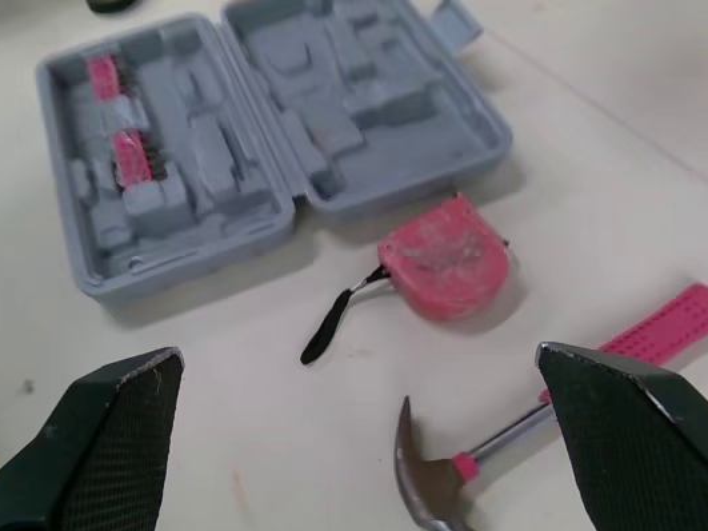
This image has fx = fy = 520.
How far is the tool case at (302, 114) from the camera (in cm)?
31.6
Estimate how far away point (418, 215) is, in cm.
29.5
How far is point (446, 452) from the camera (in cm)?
23.3
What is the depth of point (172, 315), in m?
0.272
